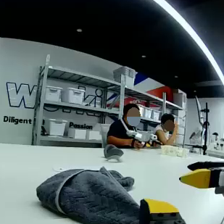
### How far is the towel at pixel (x=89, y=195) from me, looking through this camera?
A: 57 centimeters B: 30 centimeters C: 16 centimeters D: 109 centimeters
B

### Check: pixel (x=182, y=58) nearer than 200 centimeters to camera?
A: Yes B: No
B

### Check which of pixel (x=5, y=62) and pixel (x=34, y=58) is farther from the camera.
A: pixel (x=5, y=62) B: pixel (x=34, y=58)
B

### Please determine whether pixel (x=72, y=159) is closer to the camera than pixel (x=154, y=36).
A: Yes B: No
A

### Can you see whether pixel (x=36, y=75) or pixel (x=172, y=183) is farther from the camera?
A: pixel (x=36, y=75) B: pixel (x=172, y=183)
A

### What distance is there between pixel (x=182, y=58) and pixel (x=36, y=75)?
A: 207 centimeters B: 126 centimeters C: 340 centimeters D: 558 centimeters
C

